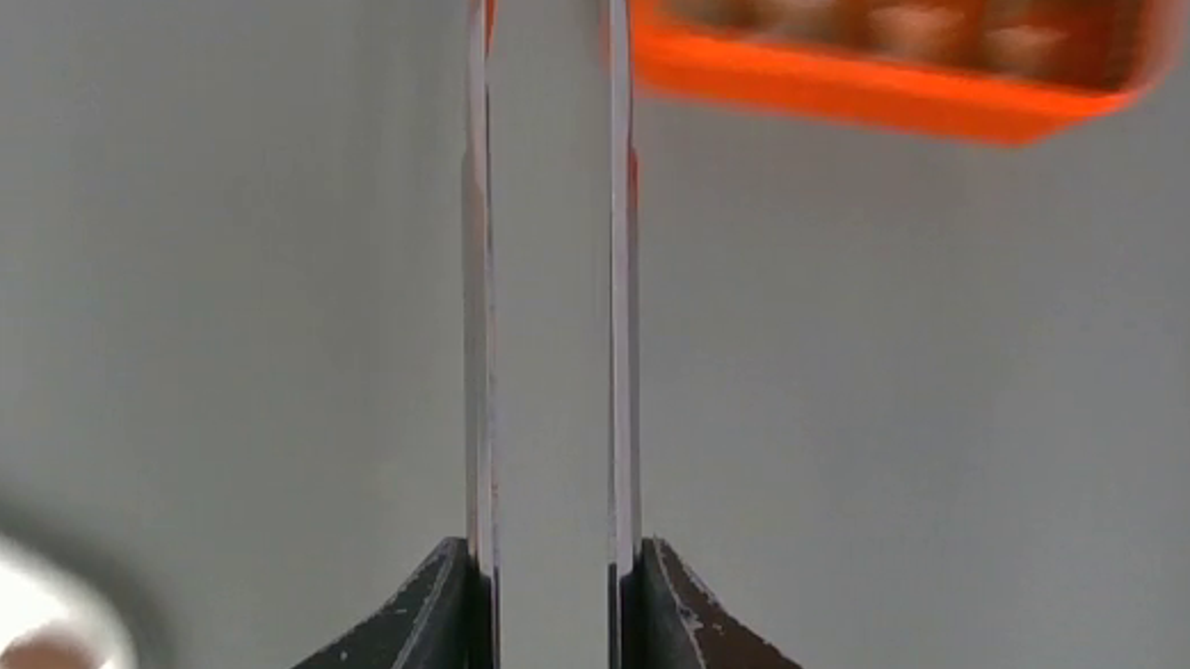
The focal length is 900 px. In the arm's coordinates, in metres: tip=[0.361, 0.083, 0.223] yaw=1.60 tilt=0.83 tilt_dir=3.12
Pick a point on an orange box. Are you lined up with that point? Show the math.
Orange box: at (684, 60)
Going straight down, the gripper lands at: (535, 462)
Gap right in the picture ≈ 0.049 m
Gap up in the picture ≈ 0.141 m
Picture right, in the arm's axes = (cos(yaw), sin(yaw)) = (cos(1.60), sin(1.60)) = (-0.029, 1.000)
Picture up, in the arm's axes = (-sin(yaw), cos(yaw)) = (-1.000, -0.029)
Move = gap right × picture right + gap up × picture up = 0.049 × (-0.029, 1.000) + 0.141 × (-1.000, -0.029) = (-0.142, 0.045) m
Goal = tip + move = (0.361, 0.083) + (-0.142, 0.045) = (0.219, 0.128) m
Length of the move = √((-0.142)² + 0.045²) = 0.149 m
Lined up (within 0.02 m)? 0.149 ≥ 0.02, so no
